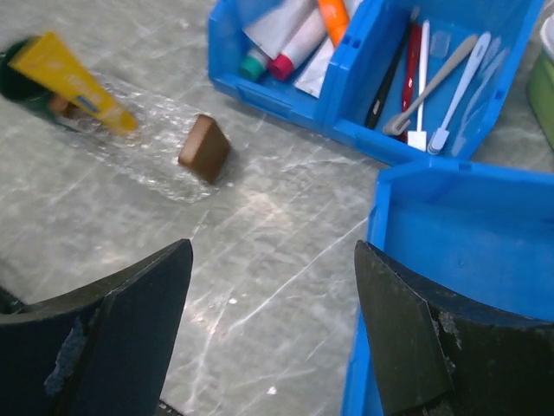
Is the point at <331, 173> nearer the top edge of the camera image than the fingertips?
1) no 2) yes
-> 2) yes
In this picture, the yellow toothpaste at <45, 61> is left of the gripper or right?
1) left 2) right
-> 1) left
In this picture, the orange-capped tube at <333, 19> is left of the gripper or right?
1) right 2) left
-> 1) right
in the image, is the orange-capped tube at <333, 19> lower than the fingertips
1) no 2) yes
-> 1) no
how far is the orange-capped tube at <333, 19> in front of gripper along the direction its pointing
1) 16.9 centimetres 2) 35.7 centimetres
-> 2) 35.7 centimetres
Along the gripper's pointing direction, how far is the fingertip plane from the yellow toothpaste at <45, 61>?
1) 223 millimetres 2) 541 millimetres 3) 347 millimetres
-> 1) 223 millimetres
